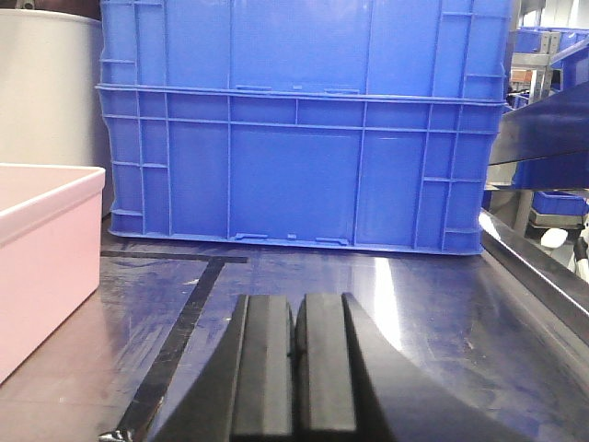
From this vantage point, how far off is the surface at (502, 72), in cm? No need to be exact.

About 47 centimeters.

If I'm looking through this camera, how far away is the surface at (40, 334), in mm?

About 312 millimeters.

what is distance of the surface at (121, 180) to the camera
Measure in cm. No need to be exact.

About 50 centimeters.

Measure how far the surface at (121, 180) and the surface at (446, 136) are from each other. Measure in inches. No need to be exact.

About 14 inches.

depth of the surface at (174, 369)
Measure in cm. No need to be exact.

About 29 centimeters.

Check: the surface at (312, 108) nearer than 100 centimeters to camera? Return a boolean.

True

